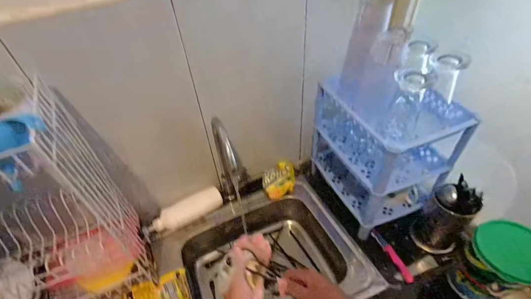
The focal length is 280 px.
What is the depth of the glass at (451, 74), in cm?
58.0
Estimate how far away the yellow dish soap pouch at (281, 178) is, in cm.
94.3
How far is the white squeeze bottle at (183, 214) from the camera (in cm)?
88.1
